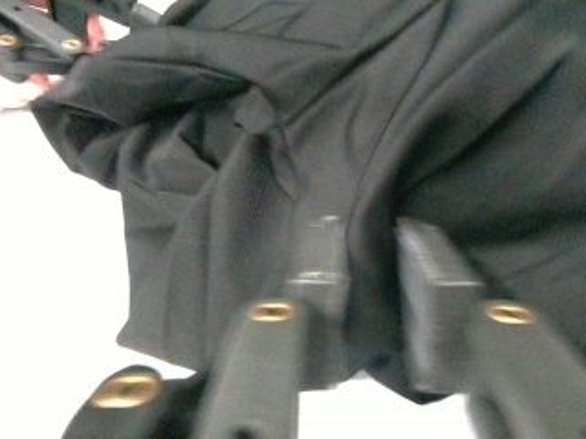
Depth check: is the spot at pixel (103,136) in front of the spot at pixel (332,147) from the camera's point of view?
No
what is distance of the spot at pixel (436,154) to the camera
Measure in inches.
3.9 inches
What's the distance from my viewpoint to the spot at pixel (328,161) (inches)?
4.5 inches
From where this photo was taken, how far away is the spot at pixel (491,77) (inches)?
3.7 inches
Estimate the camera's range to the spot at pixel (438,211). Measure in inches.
4.0 inches
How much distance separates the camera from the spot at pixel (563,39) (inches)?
3.7 inches
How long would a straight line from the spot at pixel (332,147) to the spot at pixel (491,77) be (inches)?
1.8 inches
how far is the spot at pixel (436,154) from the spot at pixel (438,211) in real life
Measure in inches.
0.6 inches
